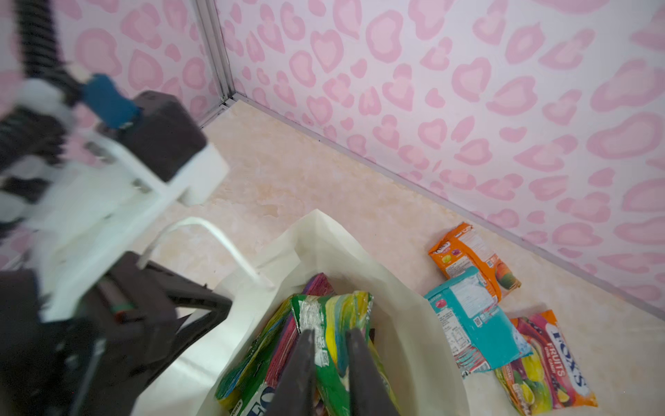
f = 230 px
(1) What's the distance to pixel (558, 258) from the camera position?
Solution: Around 52.6 centimeters.
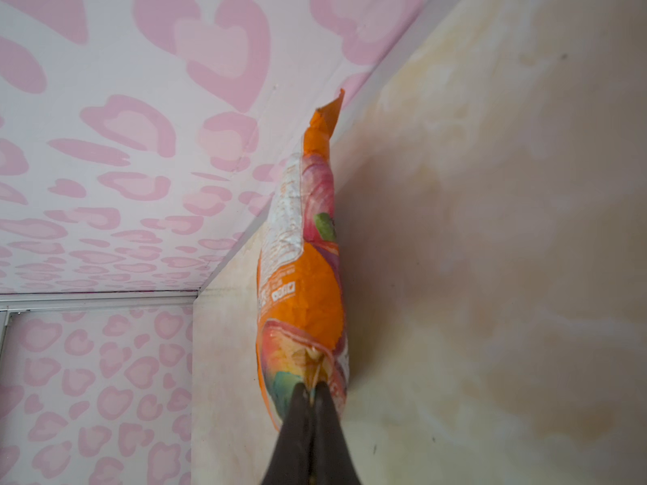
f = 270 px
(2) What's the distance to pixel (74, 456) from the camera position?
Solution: Around 56.6 centimeters.
